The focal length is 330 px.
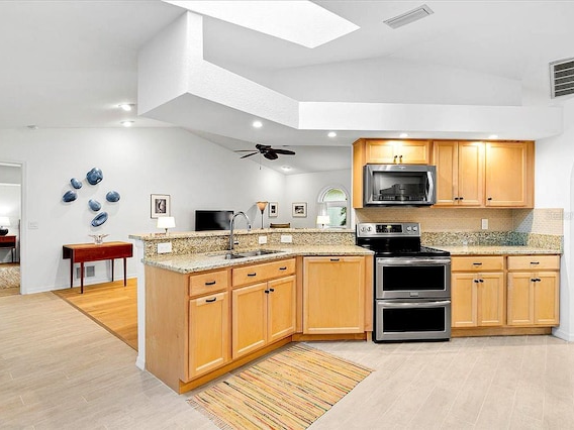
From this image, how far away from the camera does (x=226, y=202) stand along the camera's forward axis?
856 centimetres

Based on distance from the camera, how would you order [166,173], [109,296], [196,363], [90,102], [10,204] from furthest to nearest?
[10,204]
[166,173]
[109,296]
[90,102]
[196,363]

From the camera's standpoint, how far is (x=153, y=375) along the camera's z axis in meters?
2.58

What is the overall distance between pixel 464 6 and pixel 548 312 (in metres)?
3.04

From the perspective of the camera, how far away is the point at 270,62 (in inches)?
132

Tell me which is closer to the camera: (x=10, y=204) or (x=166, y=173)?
(x=166, y=173)

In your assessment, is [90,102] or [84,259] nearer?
[90,102]

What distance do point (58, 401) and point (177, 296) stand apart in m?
1.08

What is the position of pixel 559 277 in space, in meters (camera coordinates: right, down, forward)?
(2.79, 0.64, 3.54)

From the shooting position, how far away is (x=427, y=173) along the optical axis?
363 cm

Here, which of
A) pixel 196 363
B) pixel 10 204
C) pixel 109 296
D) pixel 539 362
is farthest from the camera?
pixel 10 204

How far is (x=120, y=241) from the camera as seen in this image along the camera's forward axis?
6229 mm

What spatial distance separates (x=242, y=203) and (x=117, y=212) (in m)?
3.55

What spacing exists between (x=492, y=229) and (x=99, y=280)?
6286 mm

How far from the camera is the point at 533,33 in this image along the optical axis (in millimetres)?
2947

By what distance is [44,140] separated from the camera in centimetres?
523

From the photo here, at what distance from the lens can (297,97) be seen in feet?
11.9

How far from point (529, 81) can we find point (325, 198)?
267 inches

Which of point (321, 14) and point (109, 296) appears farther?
point (109, 296)

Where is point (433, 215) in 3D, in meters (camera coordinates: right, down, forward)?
(1.76, 0.01, 4.10)

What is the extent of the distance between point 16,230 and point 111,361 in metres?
7.89

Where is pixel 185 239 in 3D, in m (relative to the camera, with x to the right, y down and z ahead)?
(-0.92, 0.22, 2.96)

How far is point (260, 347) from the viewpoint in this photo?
283 centimetres
